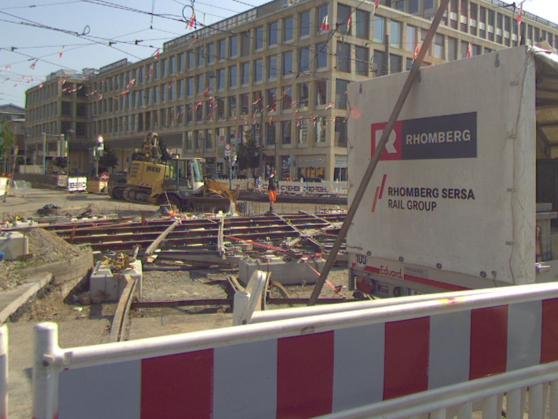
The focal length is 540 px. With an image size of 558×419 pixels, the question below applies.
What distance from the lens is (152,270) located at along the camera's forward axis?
1126 cm

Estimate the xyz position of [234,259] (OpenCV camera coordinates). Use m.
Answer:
(-0.95, 0.99, 11.50)

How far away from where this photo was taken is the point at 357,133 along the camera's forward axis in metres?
5.42

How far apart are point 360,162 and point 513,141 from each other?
1714 millimetres

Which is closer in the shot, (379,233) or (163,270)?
(379,233)

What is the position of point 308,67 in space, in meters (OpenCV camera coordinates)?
(3.06, -14.33, 55.97)

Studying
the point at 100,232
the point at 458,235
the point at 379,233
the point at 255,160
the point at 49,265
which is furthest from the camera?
the point at 255,160

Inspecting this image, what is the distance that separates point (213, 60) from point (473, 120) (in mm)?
69521

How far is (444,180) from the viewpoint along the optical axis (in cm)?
446

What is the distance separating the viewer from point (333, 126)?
54.7 metres

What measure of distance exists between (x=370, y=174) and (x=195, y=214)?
16.7 m

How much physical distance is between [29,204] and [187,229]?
43.8ft

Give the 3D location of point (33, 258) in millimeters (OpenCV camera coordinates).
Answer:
(-3838, 724, 8529)

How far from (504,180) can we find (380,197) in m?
1.33

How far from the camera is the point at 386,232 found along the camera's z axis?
5085 mm

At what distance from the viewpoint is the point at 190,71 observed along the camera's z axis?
246 ft

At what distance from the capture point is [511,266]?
12.9 feet

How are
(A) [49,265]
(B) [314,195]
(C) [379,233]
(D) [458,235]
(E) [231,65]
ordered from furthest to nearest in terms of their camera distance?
(E) [231,65] → (B) [314,195] → (A) [49,265] → (C) [379,233] → (D) [458,235]

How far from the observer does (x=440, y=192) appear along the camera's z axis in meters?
4.56

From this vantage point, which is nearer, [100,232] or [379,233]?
[379,233]

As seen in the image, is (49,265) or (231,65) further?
(231,65)

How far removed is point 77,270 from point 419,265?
6.42 meters

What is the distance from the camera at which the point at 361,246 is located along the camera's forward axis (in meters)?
5.42
